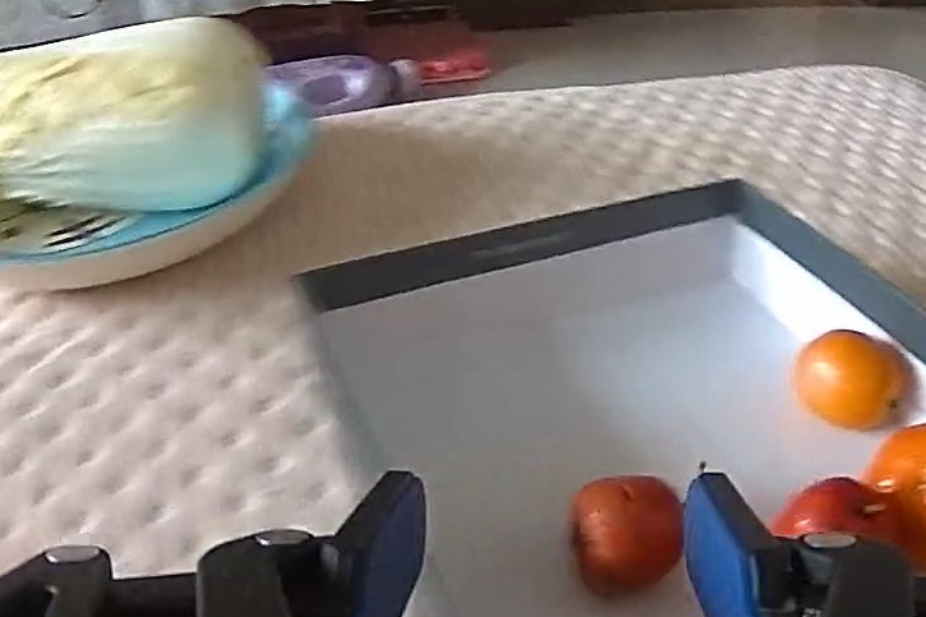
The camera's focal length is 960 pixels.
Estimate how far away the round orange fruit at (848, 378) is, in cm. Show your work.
Actual size ≈ 3.6 cm
Edge pixels: (795, 359), (901, 398)
Size in pixels = √((901 − 795)² + (398 − 359)²) = 113 px
Depth = focal length × actual size / size in pixels = 960 × 3.6 / 113 = 30.6 cm
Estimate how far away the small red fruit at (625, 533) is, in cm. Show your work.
Actual size ≈ 3.0 cm
Edge pixels: (622, 477), (630, 592)
Size in pixels = √((630 − 622)² + (592 − 477)²) = 115 px
Depth = focal length × actual size / size in pixels = 960 × 3.0 / 115 = 25.0 cm
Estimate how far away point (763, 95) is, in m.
0.573
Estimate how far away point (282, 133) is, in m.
0.430
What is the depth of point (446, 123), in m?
0.520
